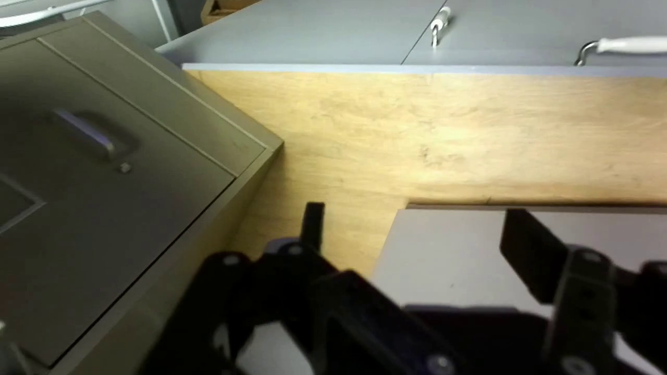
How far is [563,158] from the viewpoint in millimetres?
477

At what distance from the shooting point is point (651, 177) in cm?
46.5

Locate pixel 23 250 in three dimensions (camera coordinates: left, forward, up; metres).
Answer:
(0.305, 0.374, -0.060)

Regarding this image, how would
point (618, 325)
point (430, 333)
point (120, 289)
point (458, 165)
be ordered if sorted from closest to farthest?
1. point (430, 333)
2. point (618, 325)
3. point (120, 289)
4. point (458, 165)

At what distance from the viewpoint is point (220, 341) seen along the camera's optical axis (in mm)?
85

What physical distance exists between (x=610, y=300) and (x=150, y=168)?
0.495 metres

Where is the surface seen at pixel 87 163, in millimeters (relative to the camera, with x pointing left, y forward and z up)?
(295, 456, 30)

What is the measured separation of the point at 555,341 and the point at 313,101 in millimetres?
518

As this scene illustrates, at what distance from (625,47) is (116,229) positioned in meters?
0.616

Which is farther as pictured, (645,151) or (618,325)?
(645,151)

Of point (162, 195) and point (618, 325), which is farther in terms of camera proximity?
point (162, 195)

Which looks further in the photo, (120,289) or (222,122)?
(222,122)

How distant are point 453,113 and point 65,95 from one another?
507 millimetres

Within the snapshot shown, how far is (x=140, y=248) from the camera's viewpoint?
415 mm

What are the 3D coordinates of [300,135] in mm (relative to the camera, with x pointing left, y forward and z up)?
(56, 609, 86)

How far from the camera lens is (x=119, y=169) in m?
0.464

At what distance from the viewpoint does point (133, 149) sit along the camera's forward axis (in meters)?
0.489

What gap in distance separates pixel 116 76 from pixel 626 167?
689mm

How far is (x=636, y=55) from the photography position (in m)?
0.451

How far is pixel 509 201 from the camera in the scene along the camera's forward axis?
0.546 metres

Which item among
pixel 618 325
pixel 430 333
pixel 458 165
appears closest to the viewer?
pixel 430 333

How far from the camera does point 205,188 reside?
49.7 cm

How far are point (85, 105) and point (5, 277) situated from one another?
0.808 feet
